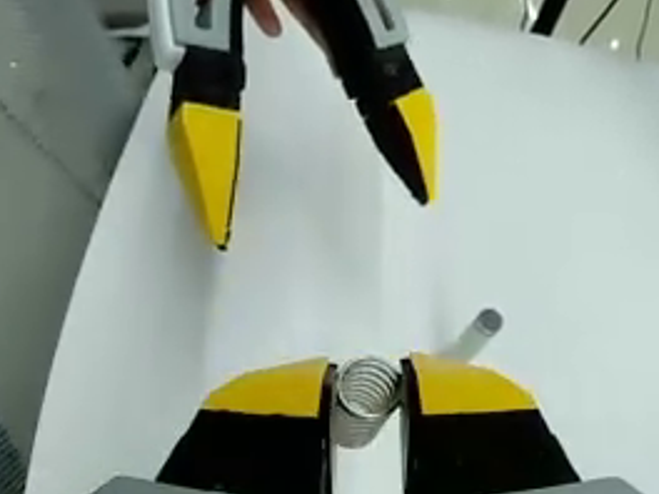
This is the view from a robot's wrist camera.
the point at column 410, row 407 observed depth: 0.10 m
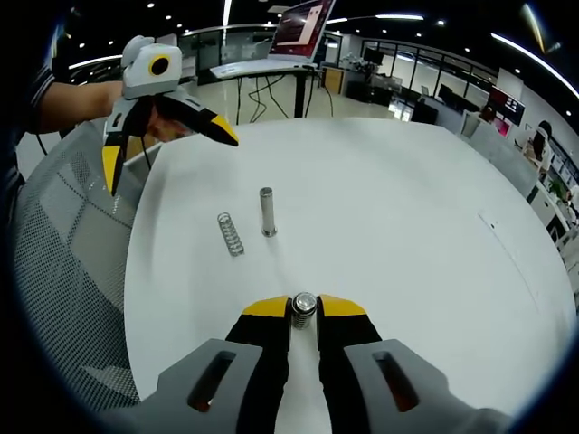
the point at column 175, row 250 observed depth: 0.18 m
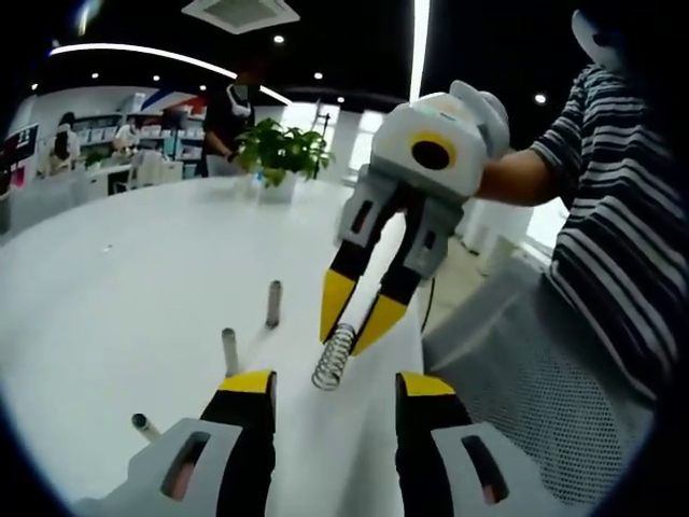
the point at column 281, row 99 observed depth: 4.10 m
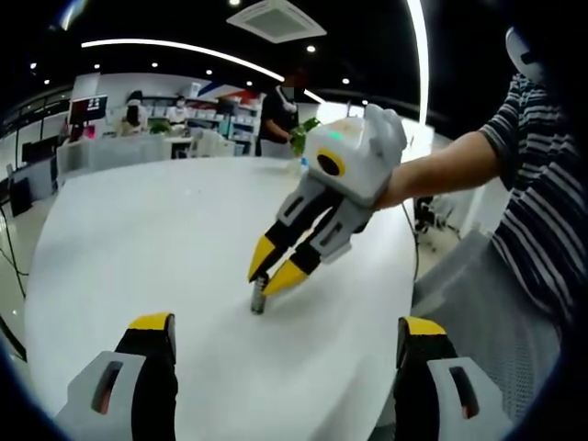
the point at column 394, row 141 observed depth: 0.12 m
